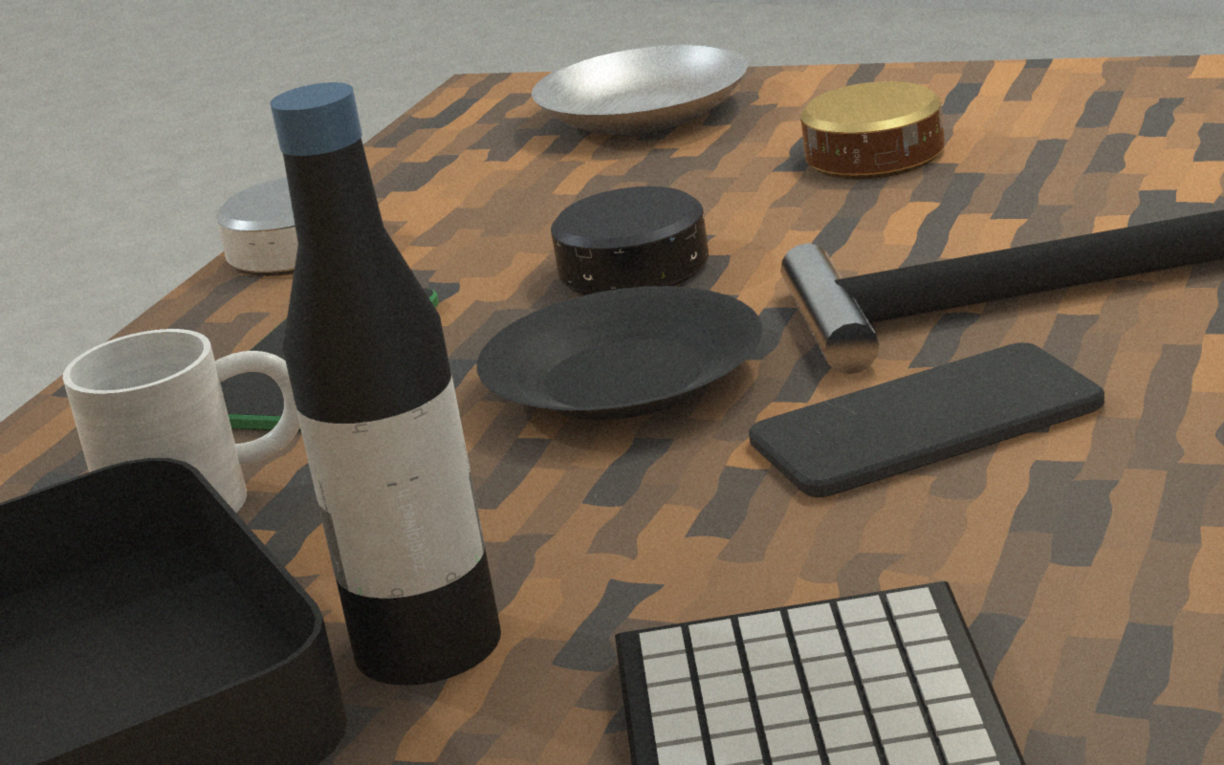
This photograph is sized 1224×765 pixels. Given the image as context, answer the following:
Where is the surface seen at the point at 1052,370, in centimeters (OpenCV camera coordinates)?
(20.3, -0.6, 96.6)

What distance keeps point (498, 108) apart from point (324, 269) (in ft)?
2.437

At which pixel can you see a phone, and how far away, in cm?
(923, 418), 94.2 cm

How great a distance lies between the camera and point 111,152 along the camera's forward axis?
14.839ft

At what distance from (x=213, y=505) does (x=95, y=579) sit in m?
0.077

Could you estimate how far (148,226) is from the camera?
4.045 meters

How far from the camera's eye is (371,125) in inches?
174.32

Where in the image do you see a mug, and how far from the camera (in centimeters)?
(171, 405), 93.3 centimeters

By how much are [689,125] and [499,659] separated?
635 millimetres

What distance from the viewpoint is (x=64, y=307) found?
371.1 centimetres

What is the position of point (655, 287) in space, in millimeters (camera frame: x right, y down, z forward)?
(23, -50, 1094)

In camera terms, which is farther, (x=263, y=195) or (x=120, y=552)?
(x=263, y=195)

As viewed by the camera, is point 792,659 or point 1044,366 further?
point 1044,366

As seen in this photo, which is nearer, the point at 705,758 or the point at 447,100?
the point at 705,758

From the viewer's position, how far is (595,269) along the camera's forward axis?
113.2cm

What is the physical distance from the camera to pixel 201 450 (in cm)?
94.8

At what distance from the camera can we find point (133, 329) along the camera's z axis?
120.0 cm

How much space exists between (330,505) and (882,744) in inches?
8.95

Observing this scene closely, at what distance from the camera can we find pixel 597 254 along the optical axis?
1127 millimetres
